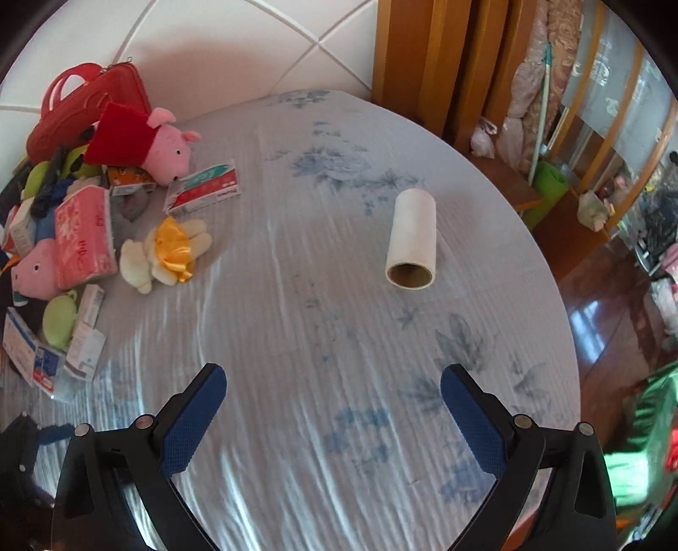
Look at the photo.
Give me the range from the camera to the point at (357, 274). Reply in plain English. -> I'd estimate 25.3cm.
Work out how far the point at (152, 253) is from the camera's viewpoint. Reply in plain English. -> 22.6cm, roughly.
Quick one: depth of the point at (365, 244)? Reply in plain English. -> About 27.1cm from the camera.
How much distance separates the camera from the point at (227, 156)? Reply in plain English. -> 36.5cm.
What distance is there between the point at (265, 496) and the point at (357, 274)? Reply in plain English. -> It comes to 21.9cm.
Which is nearer to us in this shot, the point at (350, 99) or the point at (265, 496)? Reply in plain English. -> Should be the point at (265, 496).
Could you tell me how far apart the point at (365, 244) and the point at (227, 156) really are? Reply in plain English. -> ~28.7cm
